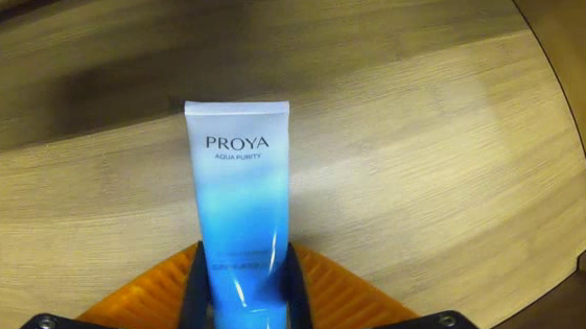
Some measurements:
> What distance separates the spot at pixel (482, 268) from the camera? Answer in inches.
roughly 6.8in
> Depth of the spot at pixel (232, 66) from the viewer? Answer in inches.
roughly 7.0in
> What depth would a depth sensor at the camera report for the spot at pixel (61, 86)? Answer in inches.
roughly 6.2in
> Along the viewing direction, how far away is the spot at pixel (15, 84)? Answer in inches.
roughly 6.0in
